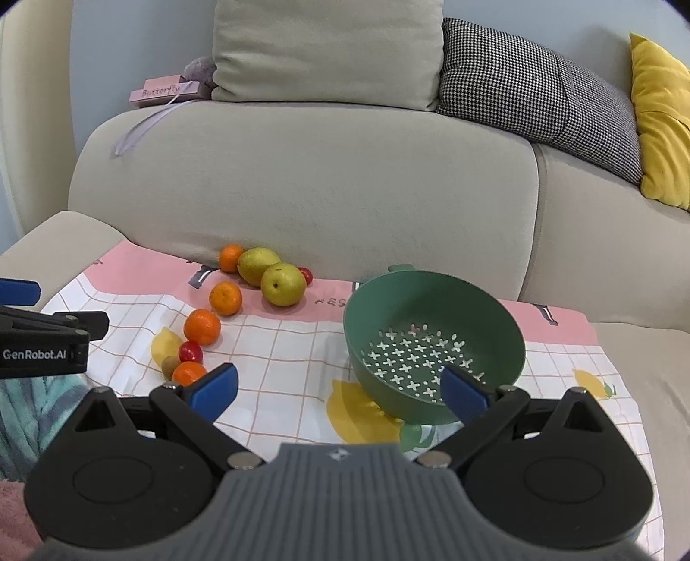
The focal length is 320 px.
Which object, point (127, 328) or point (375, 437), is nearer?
point (375, 437)

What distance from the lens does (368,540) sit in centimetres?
3.7

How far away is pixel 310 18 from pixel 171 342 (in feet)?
1.757

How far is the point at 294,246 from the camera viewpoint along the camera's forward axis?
503mm

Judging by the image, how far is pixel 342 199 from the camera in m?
0.478

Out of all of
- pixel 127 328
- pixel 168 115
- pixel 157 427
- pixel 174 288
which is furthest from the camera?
pixel 168 115

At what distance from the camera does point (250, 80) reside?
45.2 centimetres

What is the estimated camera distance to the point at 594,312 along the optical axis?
49.5 centimetres

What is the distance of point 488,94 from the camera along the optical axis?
0.434m

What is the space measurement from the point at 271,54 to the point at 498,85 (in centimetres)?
38.5

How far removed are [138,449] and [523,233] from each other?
55.8 cm

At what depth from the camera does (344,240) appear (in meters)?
0.495

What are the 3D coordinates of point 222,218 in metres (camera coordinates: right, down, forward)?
(-0.201, -0.122, 0.496)

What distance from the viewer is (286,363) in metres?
0.360

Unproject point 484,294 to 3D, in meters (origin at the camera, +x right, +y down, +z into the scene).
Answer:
(0.165, 0.002, 0.360)

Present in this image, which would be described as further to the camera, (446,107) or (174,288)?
(446,107)

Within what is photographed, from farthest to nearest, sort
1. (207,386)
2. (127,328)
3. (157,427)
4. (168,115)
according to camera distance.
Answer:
(168,115) → (127,328) → (207,386) → (157,427)

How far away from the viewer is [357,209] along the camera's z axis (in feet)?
1.577

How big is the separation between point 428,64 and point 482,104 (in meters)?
0.116

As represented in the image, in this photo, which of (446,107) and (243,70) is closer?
(243,70)

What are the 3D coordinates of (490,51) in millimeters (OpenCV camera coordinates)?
(255, -424, 407)

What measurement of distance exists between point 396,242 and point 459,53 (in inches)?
14.77

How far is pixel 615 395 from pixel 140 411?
51.2 cm
